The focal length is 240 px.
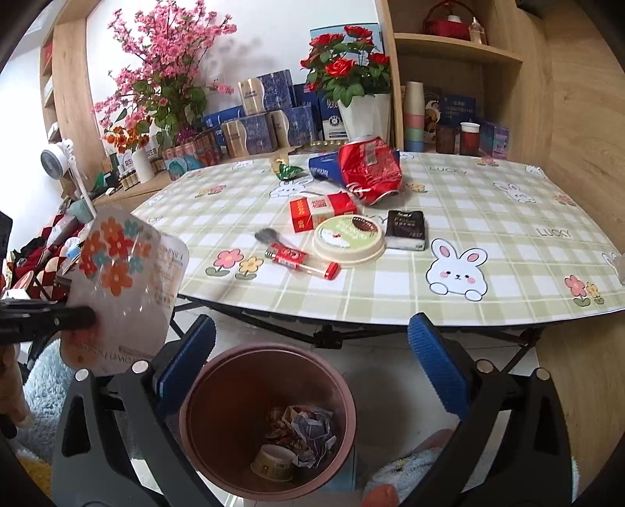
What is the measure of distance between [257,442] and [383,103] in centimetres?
92.3

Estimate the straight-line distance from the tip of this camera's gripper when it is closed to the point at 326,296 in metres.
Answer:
0.10

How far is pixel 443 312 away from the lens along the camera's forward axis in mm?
190

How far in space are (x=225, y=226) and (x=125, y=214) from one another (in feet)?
0.68

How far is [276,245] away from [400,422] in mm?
561

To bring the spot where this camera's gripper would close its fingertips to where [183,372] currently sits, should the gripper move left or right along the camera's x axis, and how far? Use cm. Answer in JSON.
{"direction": "left", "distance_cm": 5.0}

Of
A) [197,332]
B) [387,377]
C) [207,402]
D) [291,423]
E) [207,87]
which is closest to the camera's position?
[197,332]

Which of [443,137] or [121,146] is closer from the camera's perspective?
[443,137]

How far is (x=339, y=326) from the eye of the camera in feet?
0.70

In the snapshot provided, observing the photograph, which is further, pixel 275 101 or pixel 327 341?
pixel 275 101

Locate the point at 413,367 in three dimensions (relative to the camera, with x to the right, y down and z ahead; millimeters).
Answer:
(292, 342, 597)

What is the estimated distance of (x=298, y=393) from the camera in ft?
1.44

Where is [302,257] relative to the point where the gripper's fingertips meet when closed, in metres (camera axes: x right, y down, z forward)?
(-0.013, -0.028, 0.133)

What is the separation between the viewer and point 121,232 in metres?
0.17

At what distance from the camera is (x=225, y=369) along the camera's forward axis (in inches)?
13.87

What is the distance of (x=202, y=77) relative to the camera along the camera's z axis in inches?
36.15

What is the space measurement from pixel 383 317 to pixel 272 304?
0.11 m

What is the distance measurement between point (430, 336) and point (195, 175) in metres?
0.83

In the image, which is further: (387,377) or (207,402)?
(387,377)

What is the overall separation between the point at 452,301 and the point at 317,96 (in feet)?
2.94

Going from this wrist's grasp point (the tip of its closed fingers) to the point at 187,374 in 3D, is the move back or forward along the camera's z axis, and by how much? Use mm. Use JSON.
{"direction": "back", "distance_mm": 54}

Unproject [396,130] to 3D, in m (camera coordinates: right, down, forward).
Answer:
(0.243, -0.348, 0.610)

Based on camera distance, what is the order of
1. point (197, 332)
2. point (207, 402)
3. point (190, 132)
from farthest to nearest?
point (190, 132) > point (207, 402) > point (197, 332)

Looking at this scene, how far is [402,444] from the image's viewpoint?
0.42 metres

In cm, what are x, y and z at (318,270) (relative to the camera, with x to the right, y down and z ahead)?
(0.6, 2.1, 25.3)

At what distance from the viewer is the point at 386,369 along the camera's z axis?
61.2 cm

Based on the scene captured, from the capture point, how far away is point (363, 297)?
22.2cm
